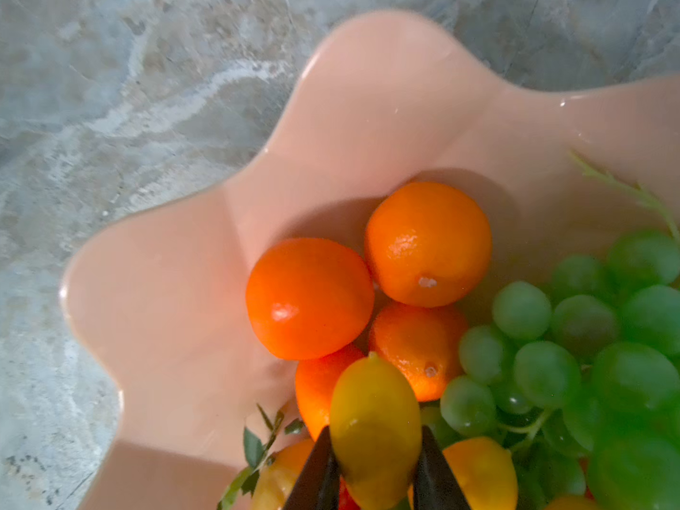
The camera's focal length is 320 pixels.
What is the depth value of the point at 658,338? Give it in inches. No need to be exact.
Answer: Approximately 3 inches
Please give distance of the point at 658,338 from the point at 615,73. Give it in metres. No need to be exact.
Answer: Approximately 0.11 metres
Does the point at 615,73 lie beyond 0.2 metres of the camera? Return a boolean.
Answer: False
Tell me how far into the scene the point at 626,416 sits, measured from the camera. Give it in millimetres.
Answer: Approximately 73 millimetres
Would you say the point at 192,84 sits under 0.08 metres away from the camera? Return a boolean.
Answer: False
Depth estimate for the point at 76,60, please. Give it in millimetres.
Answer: Approximately 159 millimetres
